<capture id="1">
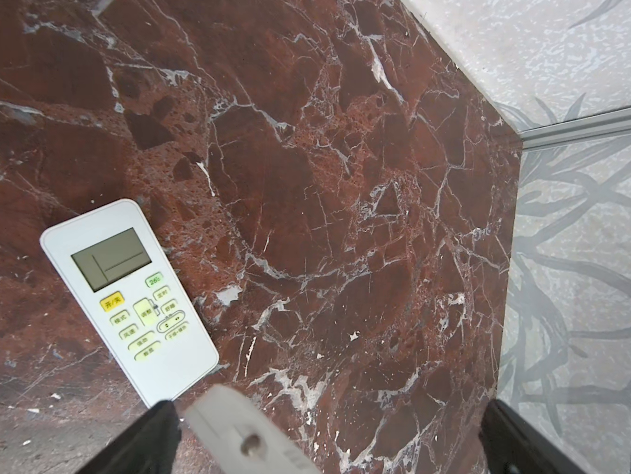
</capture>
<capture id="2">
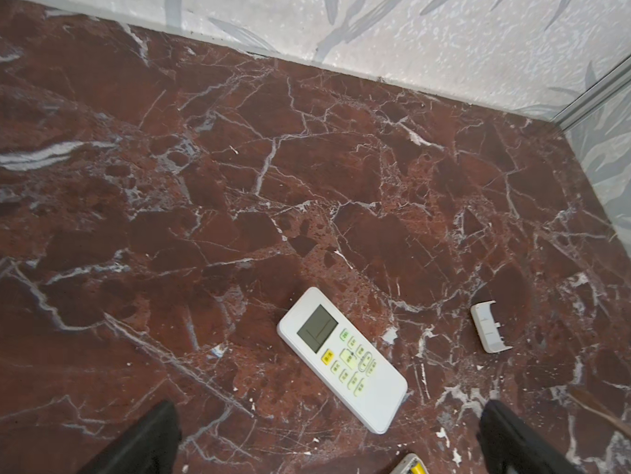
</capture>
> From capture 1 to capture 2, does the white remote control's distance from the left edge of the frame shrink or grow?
grow
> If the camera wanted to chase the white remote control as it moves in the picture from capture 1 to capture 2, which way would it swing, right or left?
right
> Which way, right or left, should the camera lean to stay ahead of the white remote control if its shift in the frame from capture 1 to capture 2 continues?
right
